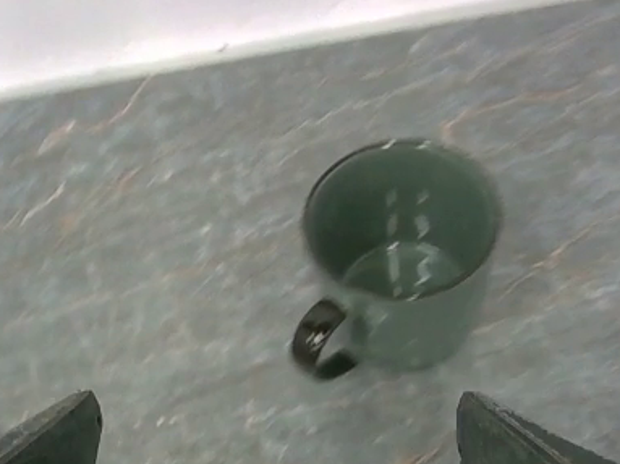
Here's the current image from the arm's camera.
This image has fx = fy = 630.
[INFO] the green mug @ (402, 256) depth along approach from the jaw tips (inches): 7.1
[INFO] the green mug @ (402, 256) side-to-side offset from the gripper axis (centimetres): 6.9 right
